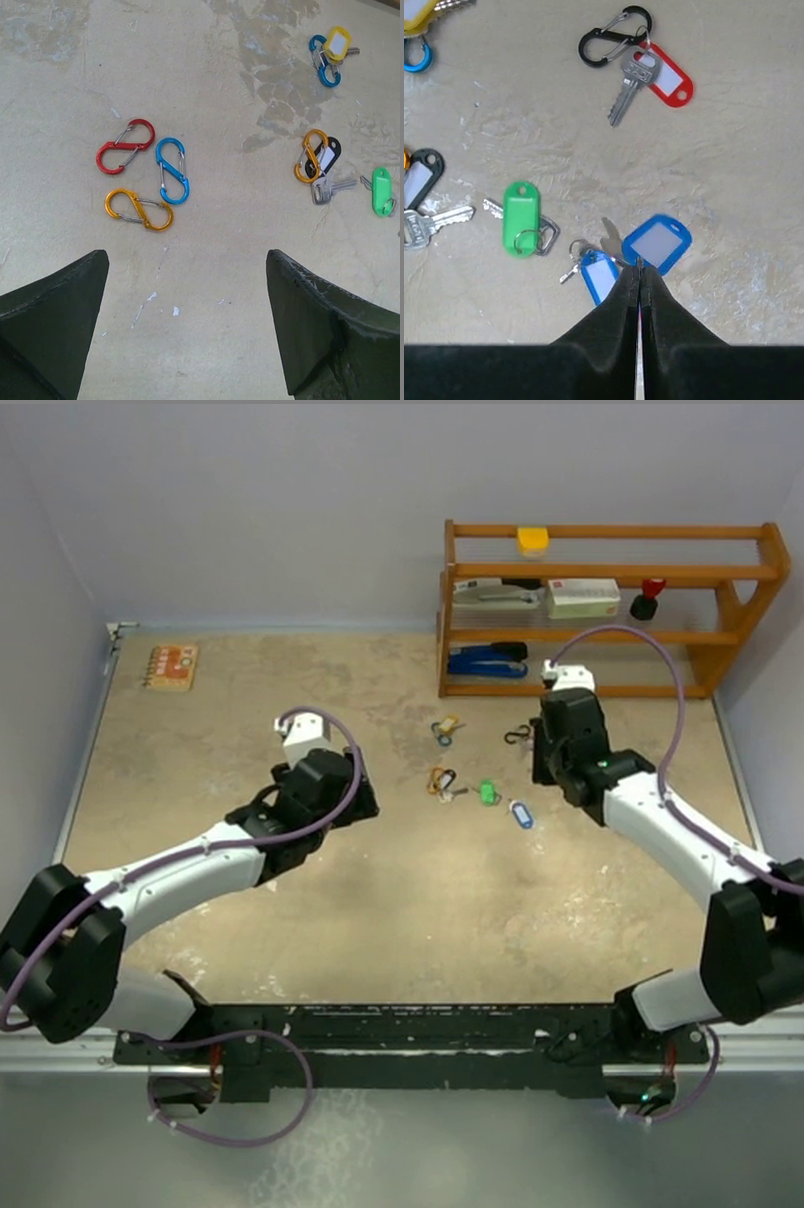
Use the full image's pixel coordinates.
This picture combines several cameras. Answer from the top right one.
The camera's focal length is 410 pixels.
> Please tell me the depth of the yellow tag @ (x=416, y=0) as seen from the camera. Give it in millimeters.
The camera is 248mm from the yellow tag @ (x=416, y=0).
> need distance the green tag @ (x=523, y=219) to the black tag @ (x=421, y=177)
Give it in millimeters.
About 71mm.
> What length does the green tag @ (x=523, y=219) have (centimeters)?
About 4.9cm, I think.
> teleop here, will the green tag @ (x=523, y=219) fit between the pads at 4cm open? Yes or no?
Yes
